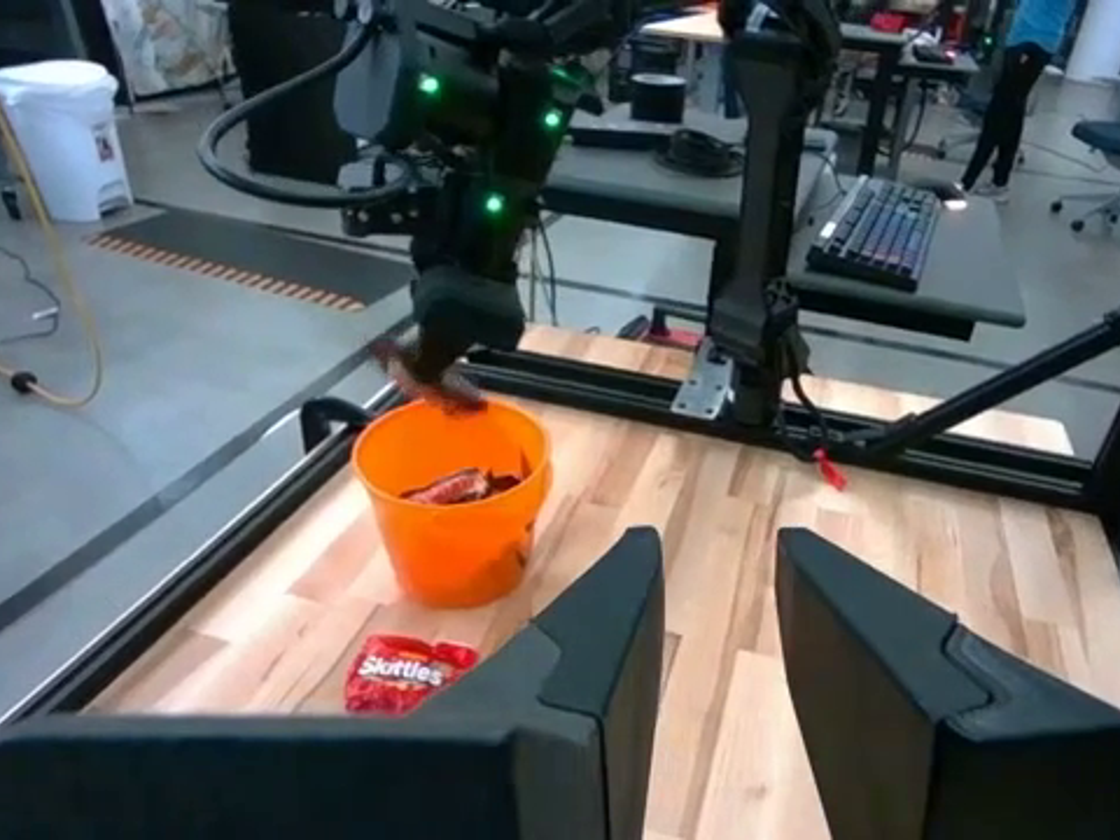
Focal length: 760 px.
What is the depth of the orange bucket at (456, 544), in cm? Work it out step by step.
Physical size: about 11.9 cm
Opposite edges: (372, 505), (540, 505)
Apparent size = 540 - 372 = 168 px
Distance from the camera = focal length * physical size / apparent size = 760 * 11.9 / 168 = 53.8 cm
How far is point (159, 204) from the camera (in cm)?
375.5
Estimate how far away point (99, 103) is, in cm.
333.1
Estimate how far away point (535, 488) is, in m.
0.557
